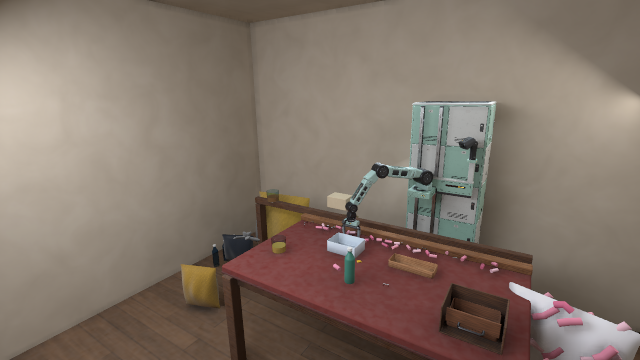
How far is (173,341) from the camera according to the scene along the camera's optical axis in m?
2.452

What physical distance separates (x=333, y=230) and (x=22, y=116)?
2330 millimetres

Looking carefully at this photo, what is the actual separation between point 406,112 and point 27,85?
9.629 ft

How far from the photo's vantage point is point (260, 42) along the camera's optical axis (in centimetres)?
376.1

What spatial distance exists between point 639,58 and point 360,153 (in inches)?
85.57

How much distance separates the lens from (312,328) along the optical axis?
100.90 inches

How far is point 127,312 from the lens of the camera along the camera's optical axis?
2.785 m

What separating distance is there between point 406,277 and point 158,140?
250.8cm

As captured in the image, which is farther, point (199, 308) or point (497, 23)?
point (199, 308)

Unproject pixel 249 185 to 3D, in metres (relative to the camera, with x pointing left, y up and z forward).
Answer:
(0.906, -0.071, 4.132)

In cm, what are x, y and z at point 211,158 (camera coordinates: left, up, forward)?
(120.5, 23.9, 357.2)

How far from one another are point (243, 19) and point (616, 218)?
12.726 ft

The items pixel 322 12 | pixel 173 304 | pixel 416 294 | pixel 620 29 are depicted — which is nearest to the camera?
pixel 416 294

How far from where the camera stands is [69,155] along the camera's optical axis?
2451mm

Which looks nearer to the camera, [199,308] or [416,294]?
[416,294]

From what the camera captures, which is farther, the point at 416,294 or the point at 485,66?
the point at 485,66

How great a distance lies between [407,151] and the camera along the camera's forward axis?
3.118 metres

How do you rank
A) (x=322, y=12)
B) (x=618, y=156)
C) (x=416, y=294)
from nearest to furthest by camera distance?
(x=416, y=294), (x=618, y=156), (x=322, y=12)

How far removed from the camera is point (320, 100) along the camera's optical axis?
3508 mm

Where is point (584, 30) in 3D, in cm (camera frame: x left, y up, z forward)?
(-183.9, 103.9, 223.6)

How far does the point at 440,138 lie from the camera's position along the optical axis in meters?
2.466

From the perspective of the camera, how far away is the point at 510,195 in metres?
2.725

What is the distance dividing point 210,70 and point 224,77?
194 mm
